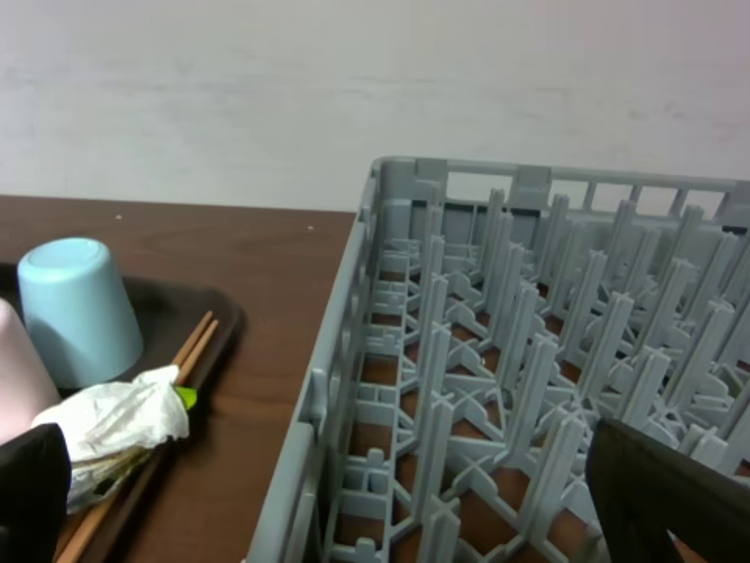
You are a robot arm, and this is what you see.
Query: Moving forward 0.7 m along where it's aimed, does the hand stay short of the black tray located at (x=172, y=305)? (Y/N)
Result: N
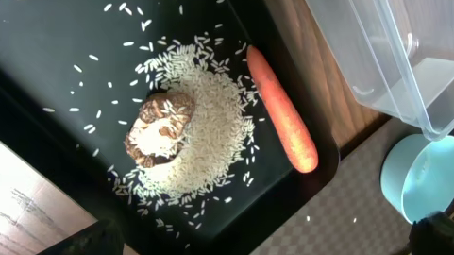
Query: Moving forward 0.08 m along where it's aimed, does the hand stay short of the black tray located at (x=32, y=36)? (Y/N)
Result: Y
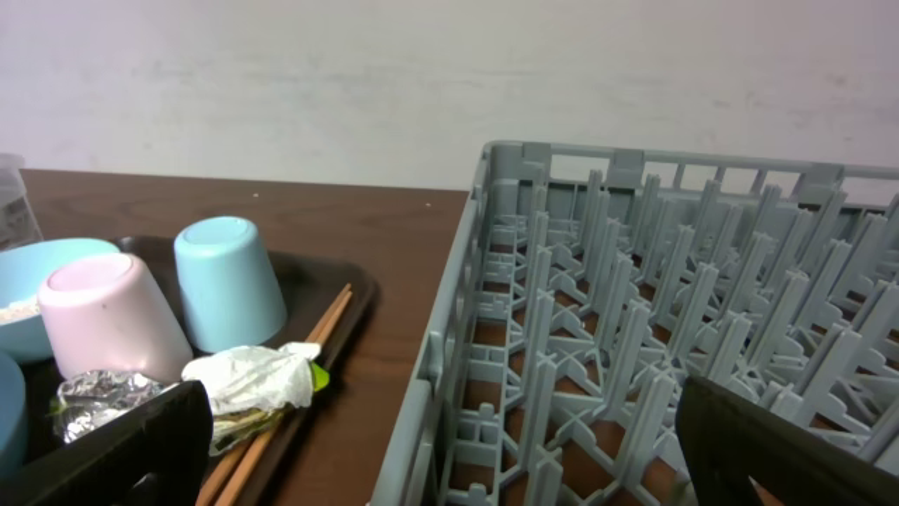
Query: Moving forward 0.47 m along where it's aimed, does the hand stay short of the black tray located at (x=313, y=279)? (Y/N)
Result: N
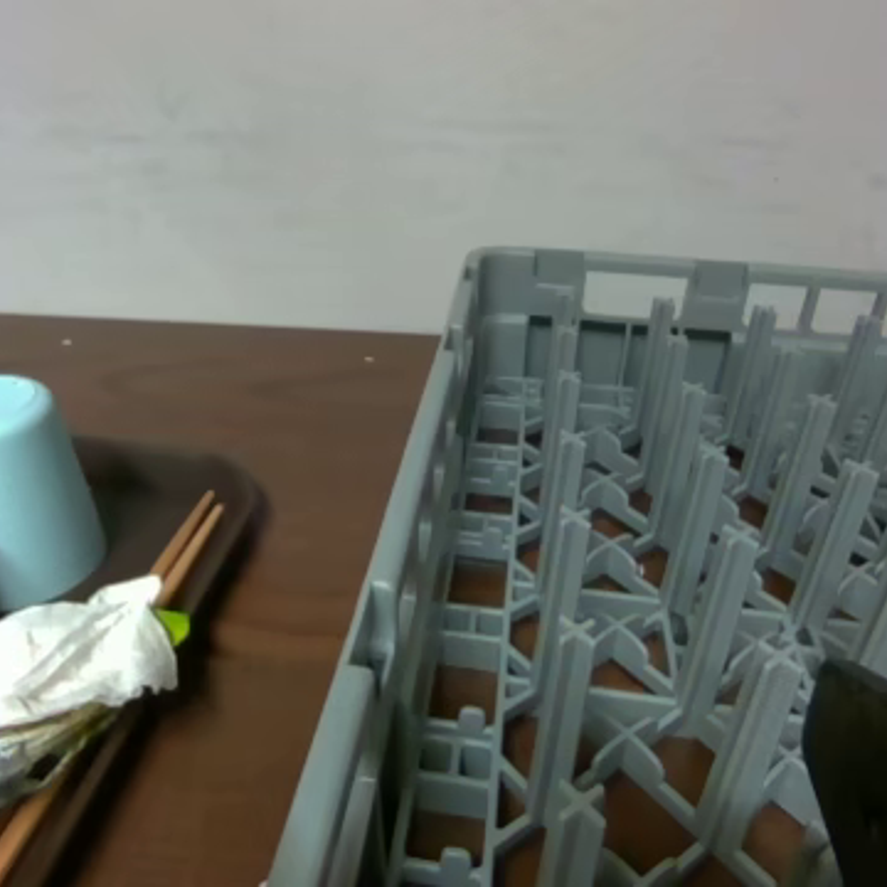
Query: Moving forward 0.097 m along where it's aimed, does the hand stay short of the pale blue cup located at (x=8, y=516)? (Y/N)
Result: Y
